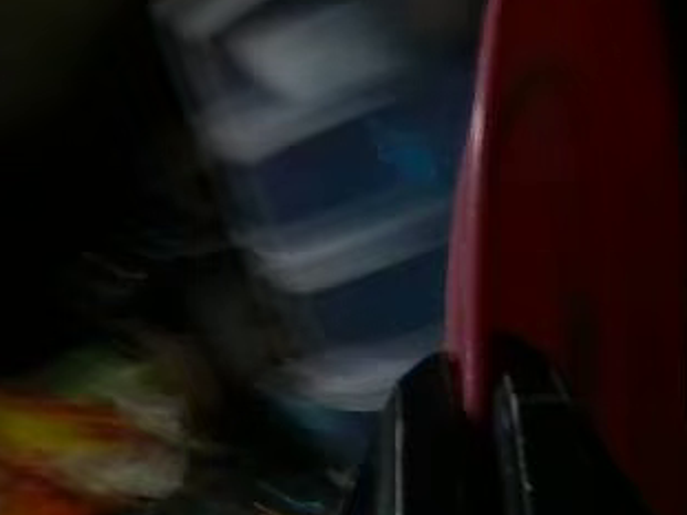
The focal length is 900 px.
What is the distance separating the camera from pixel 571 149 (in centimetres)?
18.7

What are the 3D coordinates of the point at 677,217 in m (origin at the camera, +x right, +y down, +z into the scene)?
(0.090, -0.011, 0.234)

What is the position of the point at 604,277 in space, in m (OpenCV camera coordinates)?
(0.060, 0.004, 0.201)

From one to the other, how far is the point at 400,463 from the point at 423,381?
1.5 centimetres

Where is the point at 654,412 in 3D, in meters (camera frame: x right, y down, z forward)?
(0.078, 0.038, 0.218)

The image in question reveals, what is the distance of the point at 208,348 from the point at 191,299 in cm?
5.2

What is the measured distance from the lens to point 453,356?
0.340ft

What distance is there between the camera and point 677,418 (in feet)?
0.748

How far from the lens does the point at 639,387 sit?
21.2 centimetres

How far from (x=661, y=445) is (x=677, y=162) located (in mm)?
74

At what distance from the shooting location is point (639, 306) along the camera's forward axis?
21.5cm

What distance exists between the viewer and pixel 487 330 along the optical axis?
3.86 inches

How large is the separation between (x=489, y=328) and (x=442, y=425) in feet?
0.049

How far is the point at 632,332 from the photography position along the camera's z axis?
0.211 metres

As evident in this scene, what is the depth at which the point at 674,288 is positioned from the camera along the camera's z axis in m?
0.231

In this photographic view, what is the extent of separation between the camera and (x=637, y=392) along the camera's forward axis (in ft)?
0.692

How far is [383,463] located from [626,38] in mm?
154
